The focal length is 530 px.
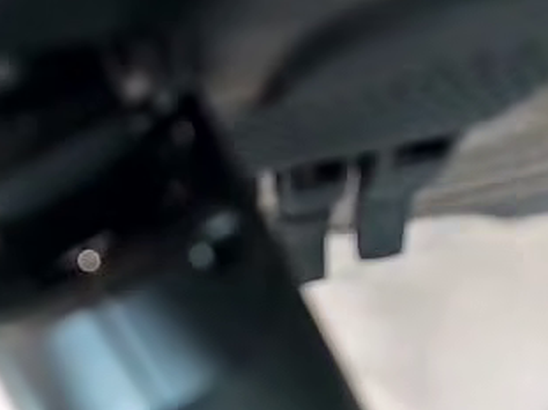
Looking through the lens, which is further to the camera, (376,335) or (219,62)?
(376,335)

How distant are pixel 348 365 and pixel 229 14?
0.15 metres

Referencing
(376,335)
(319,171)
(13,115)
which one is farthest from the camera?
(376,335)

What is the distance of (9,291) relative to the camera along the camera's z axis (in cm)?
5.6

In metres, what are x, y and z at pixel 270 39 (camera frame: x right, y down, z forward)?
(-0.001, -0.018, 0.064)

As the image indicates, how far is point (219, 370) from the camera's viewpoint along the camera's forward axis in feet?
0.20

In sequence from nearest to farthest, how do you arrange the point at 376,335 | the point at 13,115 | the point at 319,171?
the point at 13,115 < the point at 319,171 < the point at 376,335

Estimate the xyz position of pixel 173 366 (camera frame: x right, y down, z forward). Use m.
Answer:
(-0.012, 0.019, 0.059)

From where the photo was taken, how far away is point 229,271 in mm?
60

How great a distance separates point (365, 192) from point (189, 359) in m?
0.07

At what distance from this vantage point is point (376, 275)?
217 mm

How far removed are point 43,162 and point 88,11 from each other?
0.052ft

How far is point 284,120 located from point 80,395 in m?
0.05

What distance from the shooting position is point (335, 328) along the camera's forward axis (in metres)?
0.19

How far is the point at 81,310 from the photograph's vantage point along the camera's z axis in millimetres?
57

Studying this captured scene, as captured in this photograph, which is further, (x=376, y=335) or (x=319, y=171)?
(x=376, y=335)

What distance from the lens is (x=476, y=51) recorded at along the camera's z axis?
0.07 metres

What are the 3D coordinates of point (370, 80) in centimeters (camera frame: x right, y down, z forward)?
(1.2, -1.6, 7.5)

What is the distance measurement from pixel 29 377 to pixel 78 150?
1.08 inches

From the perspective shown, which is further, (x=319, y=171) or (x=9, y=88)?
(x=319, y=171)

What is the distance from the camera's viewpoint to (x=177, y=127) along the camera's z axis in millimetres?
62

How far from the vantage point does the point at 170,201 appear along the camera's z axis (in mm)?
60
